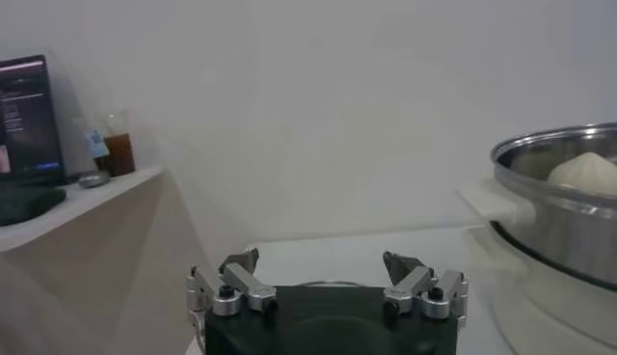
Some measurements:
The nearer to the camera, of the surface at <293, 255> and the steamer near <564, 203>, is the steamer near <564, 203>.
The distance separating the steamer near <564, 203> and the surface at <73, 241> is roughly 38.6 inches.
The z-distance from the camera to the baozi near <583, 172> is 14.5 inches.
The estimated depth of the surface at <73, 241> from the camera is 31.3 inches.
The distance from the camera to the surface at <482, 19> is 21.9 inches.
